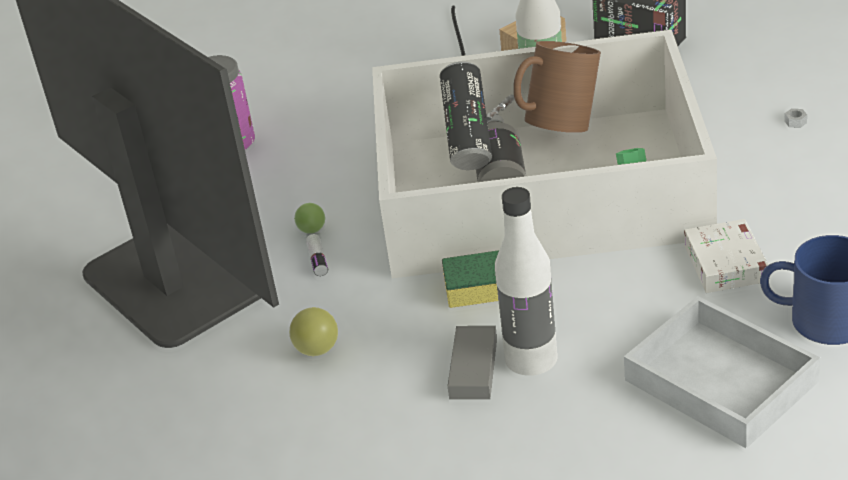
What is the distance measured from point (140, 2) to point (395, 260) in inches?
34.62

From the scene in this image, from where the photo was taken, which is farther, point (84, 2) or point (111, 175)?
point (111, 175)

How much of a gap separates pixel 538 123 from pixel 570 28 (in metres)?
0.36

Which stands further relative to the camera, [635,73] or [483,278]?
[635,73]

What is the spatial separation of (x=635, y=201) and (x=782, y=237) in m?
0.19

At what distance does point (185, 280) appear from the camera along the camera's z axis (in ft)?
6.38

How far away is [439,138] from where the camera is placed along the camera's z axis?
2141mm

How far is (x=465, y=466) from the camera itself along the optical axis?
1.66m

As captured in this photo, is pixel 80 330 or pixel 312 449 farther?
pixel 80 330

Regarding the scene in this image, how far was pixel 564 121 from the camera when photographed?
2.02 meters

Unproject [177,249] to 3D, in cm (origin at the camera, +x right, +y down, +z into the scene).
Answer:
(-31.5, 1.2, 199.8)

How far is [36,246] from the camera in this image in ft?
6.74

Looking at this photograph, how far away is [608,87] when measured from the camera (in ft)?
6.92

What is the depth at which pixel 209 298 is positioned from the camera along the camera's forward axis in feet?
6.28

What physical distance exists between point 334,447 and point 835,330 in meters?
0.57

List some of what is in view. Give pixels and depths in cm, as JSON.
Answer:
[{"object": "can", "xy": [465, 116], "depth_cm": 196.1}, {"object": "sponge", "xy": [470, 279], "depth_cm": 184.7}]

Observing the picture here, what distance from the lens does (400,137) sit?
2.14 m

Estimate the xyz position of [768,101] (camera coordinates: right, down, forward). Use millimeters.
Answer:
(469, -188, 2127)
